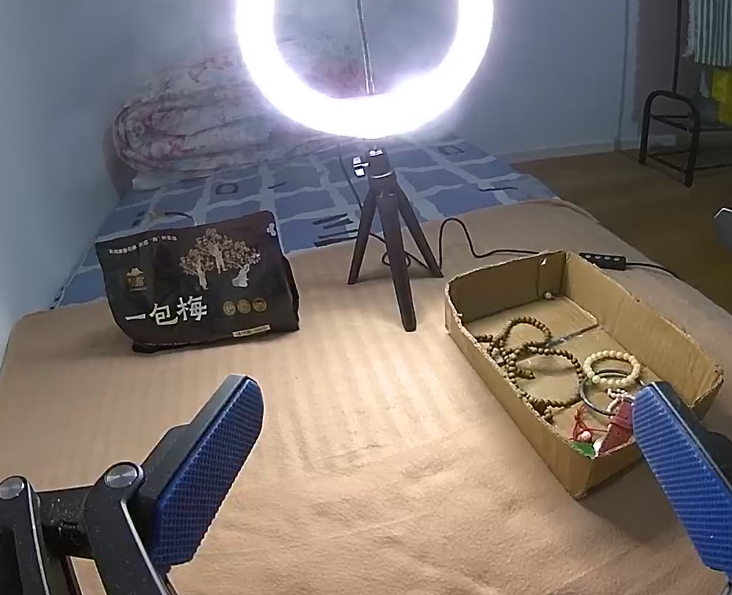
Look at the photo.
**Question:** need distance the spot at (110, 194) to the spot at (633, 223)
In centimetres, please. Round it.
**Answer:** 164 centimeters.

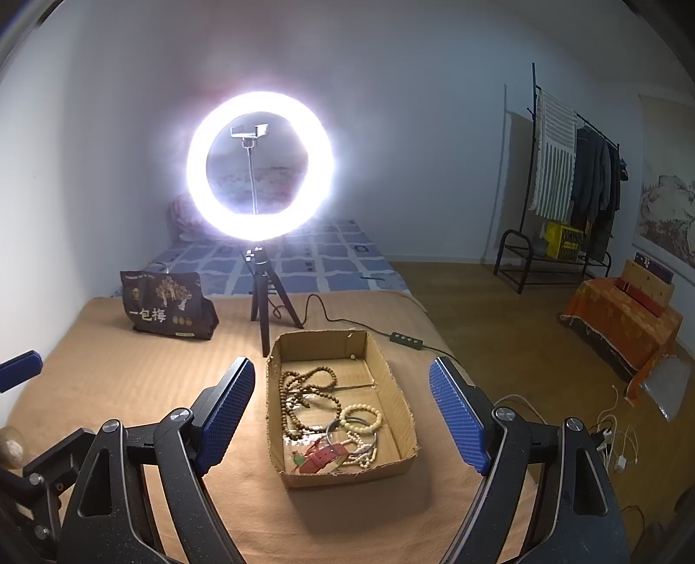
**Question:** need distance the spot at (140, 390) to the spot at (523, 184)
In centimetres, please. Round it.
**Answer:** 257 centimeters.

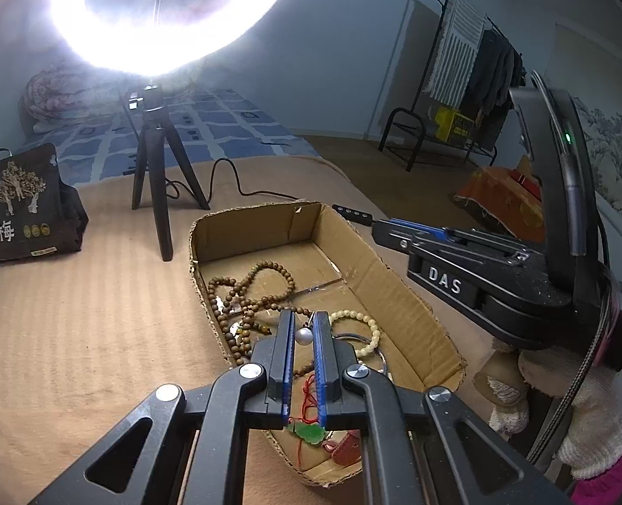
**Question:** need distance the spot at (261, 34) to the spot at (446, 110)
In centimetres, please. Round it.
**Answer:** 144 centimeters.

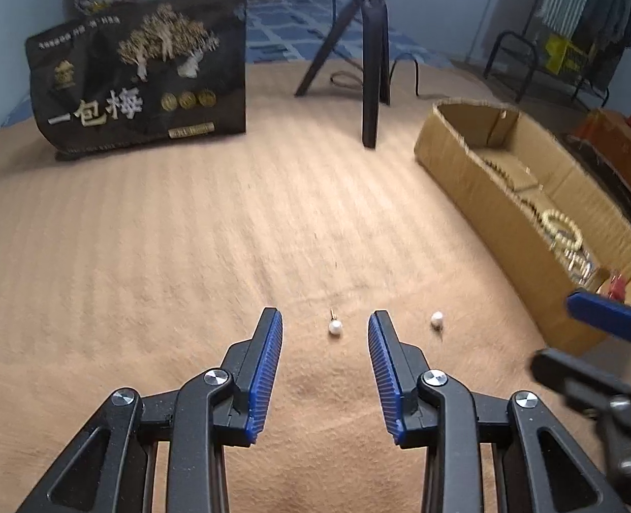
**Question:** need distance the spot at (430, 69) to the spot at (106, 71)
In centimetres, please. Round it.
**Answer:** 56 centimeters.

